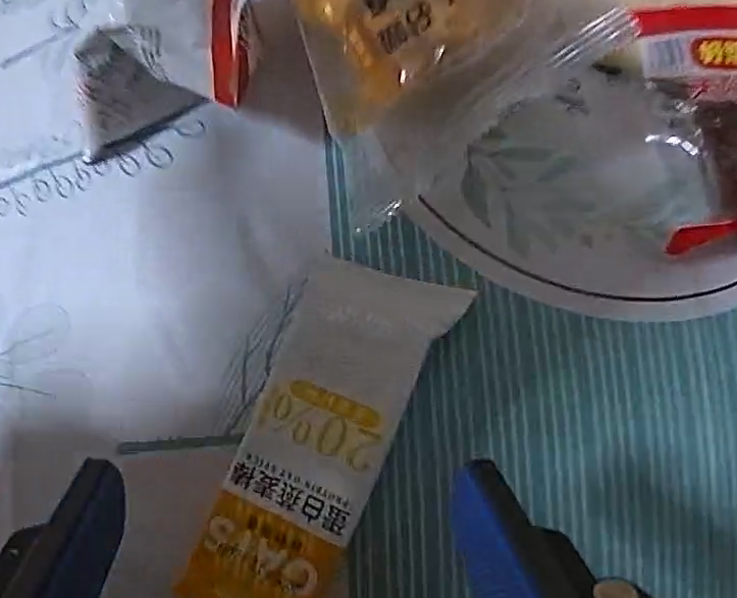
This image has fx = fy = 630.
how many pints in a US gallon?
8 pints
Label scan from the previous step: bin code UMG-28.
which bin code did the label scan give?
UMG-28
distance camera the spot at x=67, y=321
Answer in centimetres. Digits only.
22.7
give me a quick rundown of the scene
A white and orange wrapped bar lies between the gripper's two blue and black fingers, on a table with a white patterned cloth and a teal striped one. Further up are a plate with a leaf design and several other packaged snacks, some with red on the wrapper.
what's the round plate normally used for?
serving or holding food
Quick one: depth of the white plate near x=643, y=299? Answer in centimetres. Digits only.
18.5
For this image, determine the depth of the teal runner near x=643, y=472. Answer in centimetres. Digits only.
17.1
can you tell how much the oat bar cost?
No, the photo doesn't show what was paid for it.
